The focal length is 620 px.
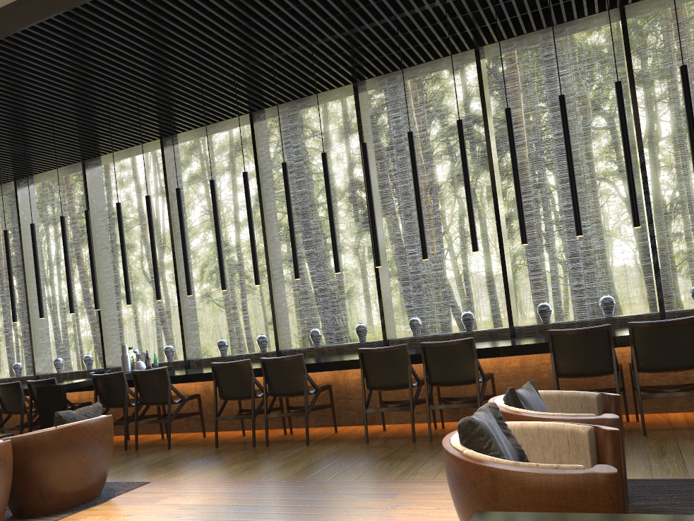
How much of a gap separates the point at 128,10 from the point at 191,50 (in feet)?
2.89

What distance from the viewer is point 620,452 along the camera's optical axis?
2368mm

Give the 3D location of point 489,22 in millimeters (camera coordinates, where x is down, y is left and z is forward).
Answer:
(-2453, -1475, 6657)

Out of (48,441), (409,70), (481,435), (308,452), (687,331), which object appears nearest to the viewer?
(481,435)

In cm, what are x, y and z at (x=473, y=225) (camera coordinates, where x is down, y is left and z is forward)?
(-32, -119, 592)

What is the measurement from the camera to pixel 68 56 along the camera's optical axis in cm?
623

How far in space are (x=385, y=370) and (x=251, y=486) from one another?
63.3 inches

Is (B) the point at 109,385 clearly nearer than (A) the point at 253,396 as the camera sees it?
No

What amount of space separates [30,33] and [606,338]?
555 centimetres

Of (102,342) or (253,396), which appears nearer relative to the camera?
(253,396)

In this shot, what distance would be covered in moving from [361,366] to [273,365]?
0.89 m

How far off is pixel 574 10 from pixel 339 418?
4.79 metres

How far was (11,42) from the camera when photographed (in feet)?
19.0

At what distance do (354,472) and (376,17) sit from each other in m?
4.29

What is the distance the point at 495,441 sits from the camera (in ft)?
7.00

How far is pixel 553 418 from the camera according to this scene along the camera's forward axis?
264 centimetres

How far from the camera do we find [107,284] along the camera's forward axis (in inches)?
376

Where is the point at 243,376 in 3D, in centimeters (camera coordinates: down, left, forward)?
(112, 100, 597)

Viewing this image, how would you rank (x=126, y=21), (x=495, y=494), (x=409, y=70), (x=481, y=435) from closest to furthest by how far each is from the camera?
1. (x=495, y=494)
2. (x=481, y=435)
3. (x=126, y=21)
4. (x=409, y=70)

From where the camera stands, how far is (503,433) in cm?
234

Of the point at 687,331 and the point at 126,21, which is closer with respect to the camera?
the point at 687,331

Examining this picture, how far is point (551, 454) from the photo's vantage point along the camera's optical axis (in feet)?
8.05

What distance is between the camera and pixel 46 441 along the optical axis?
13.4 feet
